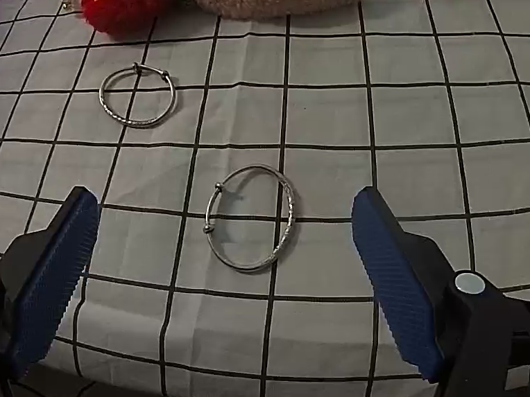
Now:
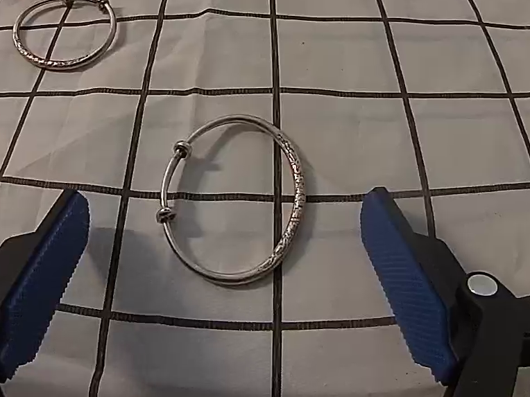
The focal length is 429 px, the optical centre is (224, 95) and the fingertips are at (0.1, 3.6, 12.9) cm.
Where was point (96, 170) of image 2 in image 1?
[165, 200]
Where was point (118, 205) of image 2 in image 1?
[180, 222]
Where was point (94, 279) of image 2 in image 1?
[165, 267]
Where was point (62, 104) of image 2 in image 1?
[141, 153]
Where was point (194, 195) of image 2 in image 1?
[226, 216]
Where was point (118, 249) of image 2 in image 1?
[180, 250]
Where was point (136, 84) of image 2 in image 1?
[190, 140]
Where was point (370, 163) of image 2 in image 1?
[343, 198]
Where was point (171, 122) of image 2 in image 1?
[214, 167]
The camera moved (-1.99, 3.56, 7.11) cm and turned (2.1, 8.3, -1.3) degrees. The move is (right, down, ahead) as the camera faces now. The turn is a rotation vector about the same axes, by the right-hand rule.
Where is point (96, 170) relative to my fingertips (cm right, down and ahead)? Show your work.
Match in image 1: (165, 200)
Lens distortion: small
Corrected for the turn = (165, 200) rotated by (-2.1, -8.3, 1.3) degrees = (96, 218)
Disparity in y = 218 - 170 = 48 px
Pixels from centre = 218 - 95 = 123 px
Depth = (focal length * move down - pixels from centre * move ahead) / disparity = (429 * 3.56 - 123 * 7.11) / 48 = (1527.24 - 874.53) / 48 = 652.71 / 48 = 13.6 cm
Right of the camera ~ -4.3 cm
Down from the camera ~ 2.5 cm
From the fingertips = (right, down, depth) - fingertips = (-4.3, 2.5, 13.6) - (0.1, 3.6, 12.9) = (-4.4, -1.1, 0.7) cm
Would closing now pinch that exact spot? maybe
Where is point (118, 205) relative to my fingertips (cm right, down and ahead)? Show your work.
Match in image 1: (180, 222)
Lens distortion: too large to triangulate
Depth ~ 12.4 cm
Right of the camera ~ -3.2 cm
Down from the camera ~ 3.3 cm
From the fingertips = (right, down, depth) - fingertips = (-3.2, 3.3, 12.4) - (0.1, 3.6, 12.9) = (-3.3, -0.3, -0.5) cm
Would closing now pinch that exact spot? maybe
